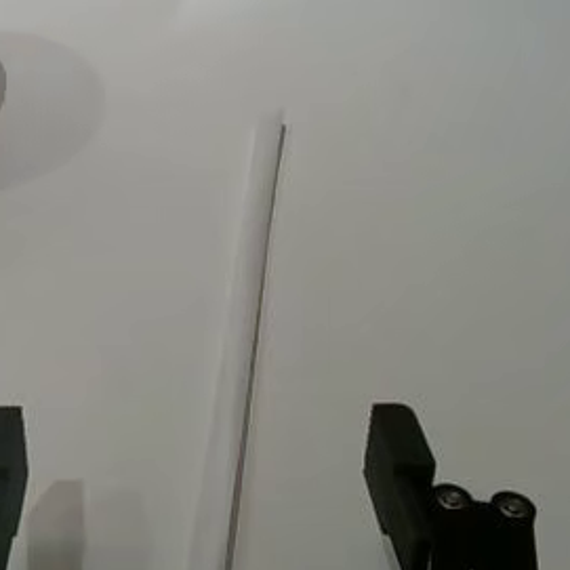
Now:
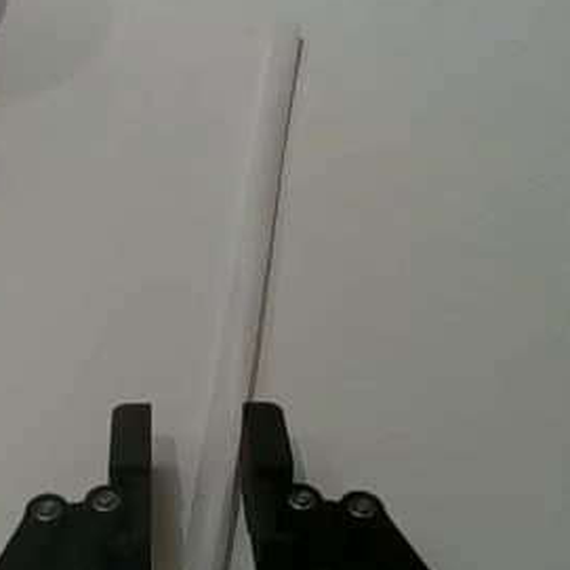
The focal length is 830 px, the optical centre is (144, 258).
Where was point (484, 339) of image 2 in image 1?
[463, 411]
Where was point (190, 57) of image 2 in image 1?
[181, 142]
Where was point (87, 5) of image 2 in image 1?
[83, 92]
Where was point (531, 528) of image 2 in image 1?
out of view
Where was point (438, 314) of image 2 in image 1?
[419, 387]
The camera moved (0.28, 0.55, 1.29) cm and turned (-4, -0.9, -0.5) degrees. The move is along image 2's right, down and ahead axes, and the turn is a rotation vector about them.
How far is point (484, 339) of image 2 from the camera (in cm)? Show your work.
Match in image 1: (463, 411)
Lens distortion: small
Corrected for the turn = (463, 411) rotated by (4, 0.9, 0.5) degrees = (474, 355)
Shift in y = 355 - 339 = 16 px
Pixels from centre = 355 - 258 = 97 px
Depth = (focal length * move down - pixels from centre * move ahead) / shift = (830 * 0.55 - 97 * 1.29) / 16 = (456.5 - 125.13) / 16 = 331.37 / 16 = 20.7 cm
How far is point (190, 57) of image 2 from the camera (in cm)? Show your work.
Match in image 1: (181, 142)
Lens distortion: small
Corrected for the turn = (181, 142) rotated by (4, 0.9, 0.5) degrees = (196, 83)
Shift in y = 83 - 57 = 26 px
Pixels from centre = 83 - 258 = -175 px
Depth = (focal length * move down - pixels from centre * move ahead) / shift = (830 * 0.55 - (-175) * 1.29) / 26 = (456.5 - (-225.75)) / 26 = 682.25 / 26 = 26.2 cm
